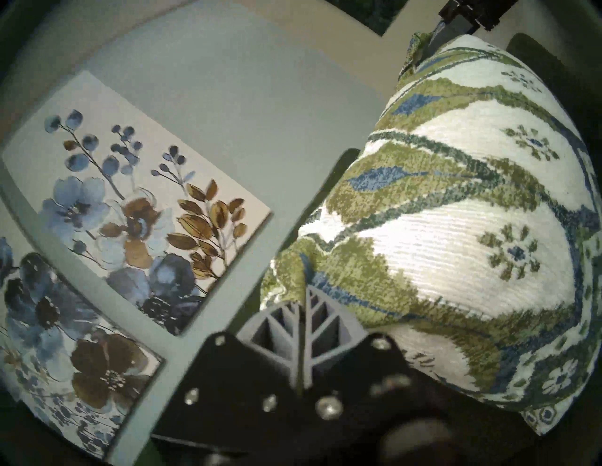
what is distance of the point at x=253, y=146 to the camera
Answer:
106.5cm.
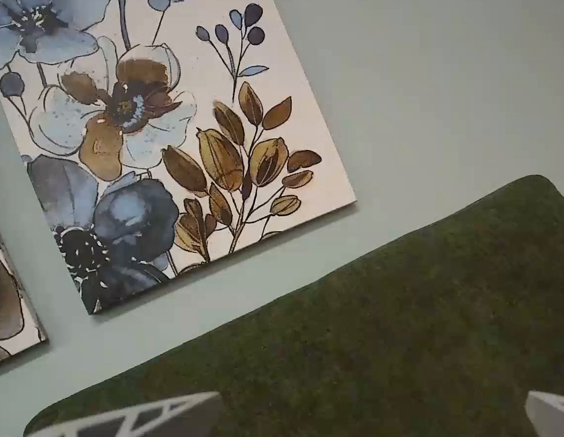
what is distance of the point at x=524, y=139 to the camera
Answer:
127.5cm.
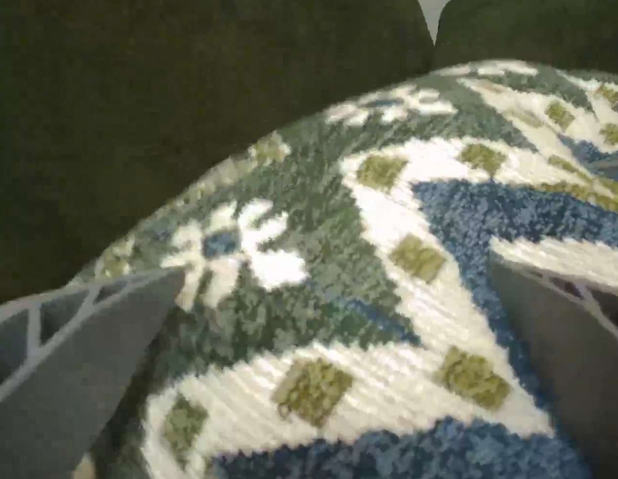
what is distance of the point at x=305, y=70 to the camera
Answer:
57.1cm.
